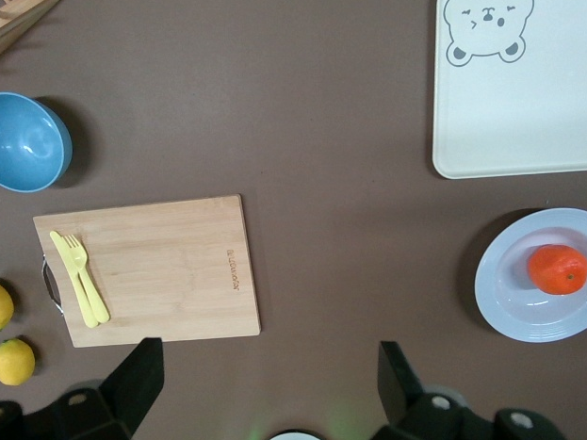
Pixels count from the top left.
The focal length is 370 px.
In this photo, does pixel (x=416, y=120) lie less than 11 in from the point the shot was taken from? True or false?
false
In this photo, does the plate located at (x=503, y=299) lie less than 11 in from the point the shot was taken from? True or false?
false
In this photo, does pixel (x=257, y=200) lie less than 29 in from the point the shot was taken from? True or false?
true
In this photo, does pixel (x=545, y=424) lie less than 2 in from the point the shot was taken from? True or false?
false
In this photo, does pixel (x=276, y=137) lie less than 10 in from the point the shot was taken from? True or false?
false
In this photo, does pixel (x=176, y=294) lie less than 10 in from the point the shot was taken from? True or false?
false
